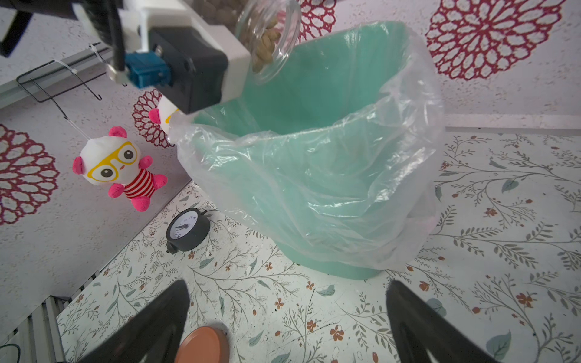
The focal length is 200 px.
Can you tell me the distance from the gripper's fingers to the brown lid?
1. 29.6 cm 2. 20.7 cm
1
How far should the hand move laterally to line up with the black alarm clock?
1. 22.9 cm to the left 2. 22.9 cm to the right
1
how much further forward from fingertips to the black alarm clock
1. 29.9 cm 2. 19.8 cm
1
